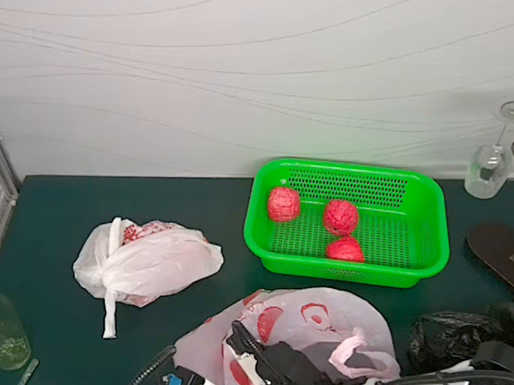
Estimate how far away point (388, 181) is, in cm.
114.1
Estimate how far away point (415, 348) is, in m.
0.89
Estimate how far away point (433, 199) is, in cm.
109.8
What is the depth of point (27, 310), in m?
0.90
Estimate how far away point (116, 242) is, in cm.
98.1
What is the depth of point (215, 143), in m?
1.20
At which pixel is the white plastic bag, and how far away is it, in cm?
(139, 266), 94.8 cm
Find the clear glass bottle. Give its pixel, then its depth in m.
(487, 172), 0.972 m
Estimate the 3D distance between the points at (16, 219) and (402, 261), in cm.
82.1
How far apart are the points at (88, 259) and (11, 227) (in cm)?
27.8
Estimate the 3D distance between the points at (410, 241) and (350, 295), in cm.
32.1
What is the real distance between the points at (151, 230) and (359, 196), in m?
0.45
